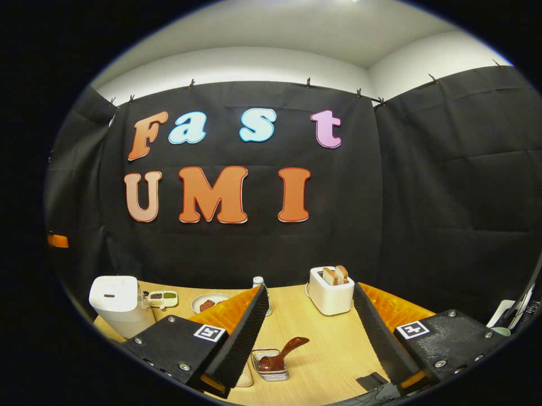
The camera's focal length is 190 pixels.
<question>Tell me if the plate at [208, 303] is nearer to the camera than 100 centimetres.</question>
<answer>yes</answer>
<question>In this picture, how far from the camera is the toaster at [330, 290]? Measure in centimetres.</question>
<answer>51.5 centimetres</answer>
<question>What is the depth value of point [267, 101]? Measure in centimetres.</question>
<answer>89.7 centimetres</answer>
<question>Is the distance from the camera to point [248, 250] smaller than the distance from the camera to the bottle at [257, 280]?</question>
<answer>no</answer>
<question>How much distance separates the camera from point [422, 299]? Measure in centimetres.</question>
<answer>53.3 centimetres</answer>
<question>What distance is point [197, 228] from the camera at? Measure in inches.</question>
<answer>34.8 inches</answer>
